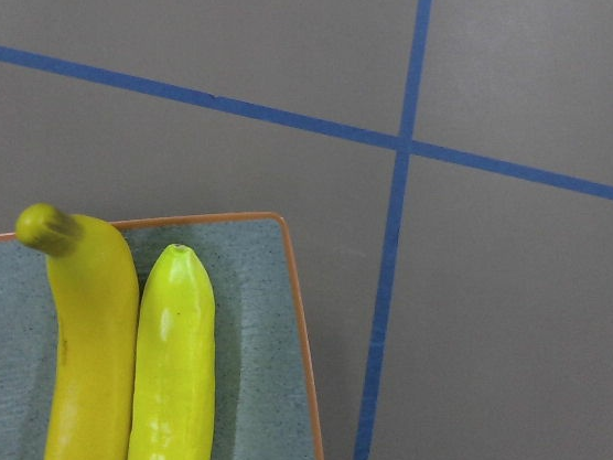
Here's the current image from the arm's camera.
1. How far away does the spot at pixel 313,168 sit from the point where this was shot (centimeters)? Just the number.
34.7
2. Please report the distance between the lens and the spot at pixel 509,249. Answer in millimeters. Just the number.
362
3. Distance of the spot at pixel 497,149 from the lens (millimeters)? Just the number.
375
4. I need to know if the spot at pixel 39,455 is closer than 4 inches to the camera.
No.
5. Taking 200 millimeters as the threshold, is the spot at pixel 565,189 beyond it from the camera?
Yes.
